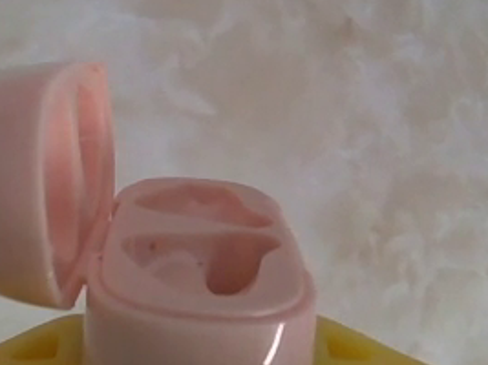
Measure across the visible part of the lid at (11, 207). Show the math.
Actual size ≈ 2.3 cm
Endpoints: (11, 70), (11, 298)
Apparent size = 298 - 70 = 228 px
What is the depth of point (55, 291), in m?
0.07
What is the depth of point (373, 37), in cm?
30.3
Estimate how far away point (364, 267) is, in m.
0.26
